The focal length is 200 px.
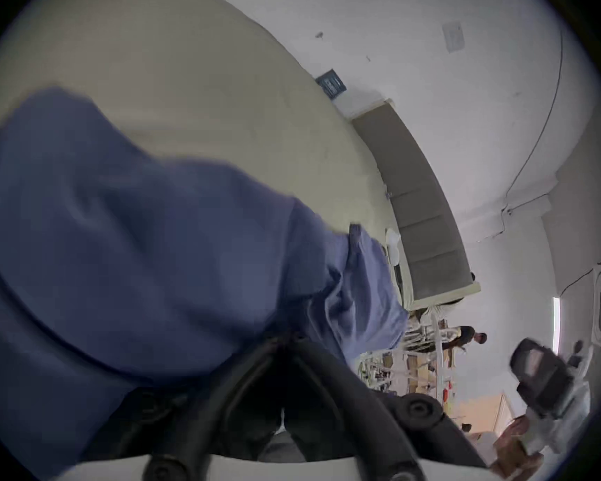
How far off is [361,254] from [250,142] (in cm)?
14.3

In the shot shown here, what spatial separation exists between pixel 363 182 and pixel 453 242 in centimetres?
51.6

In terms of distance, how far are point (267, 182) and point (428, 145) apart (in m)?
1.99

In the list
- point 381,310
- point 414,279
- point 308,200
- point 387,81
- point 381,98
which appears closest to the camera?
point 381,310

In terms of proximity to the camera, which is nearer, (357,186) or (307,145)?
(307,145)

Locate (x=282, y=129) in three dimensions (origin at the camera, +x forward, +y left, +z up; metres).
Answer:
(0.226, 0.022, 0.140)

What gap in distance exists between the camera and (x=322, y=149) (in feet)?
1.11

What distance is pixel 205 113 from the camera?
4.77 inches

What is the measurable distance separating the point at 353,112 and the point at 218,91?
129.1cm

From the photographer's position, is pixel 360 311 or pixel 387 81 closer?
pixel 360 311

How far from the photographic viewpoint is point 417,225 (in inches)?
31.00

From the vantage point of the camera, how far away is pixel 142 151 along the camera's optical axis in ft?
0.25

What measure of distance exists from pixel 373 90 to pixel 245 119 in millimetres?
1264

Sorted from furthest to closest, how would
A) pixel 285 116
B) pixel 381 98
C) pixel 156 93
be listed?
1. pixel 381 98
2. pixel 285 116
3. pixel 156 93

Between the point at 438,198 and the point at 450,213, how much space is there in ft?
0.27

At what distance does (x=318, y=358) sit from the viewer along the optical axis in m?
0.07

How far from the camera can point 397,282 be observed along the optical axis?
0.62 meters

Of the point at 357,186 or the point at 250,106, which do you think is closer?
the point at 250,106

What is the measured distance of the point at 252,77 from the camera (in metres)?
0.21

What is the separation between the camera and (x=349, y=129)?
2.693ft

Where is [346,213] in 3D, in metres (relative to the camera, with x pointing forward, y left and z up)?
(0.334, -0.080, 0.046)

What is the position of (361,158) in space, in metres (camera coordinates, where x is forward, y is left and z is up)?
(0.695, -0.234, 0.310)

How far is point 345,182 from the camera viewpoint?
0.39 metres
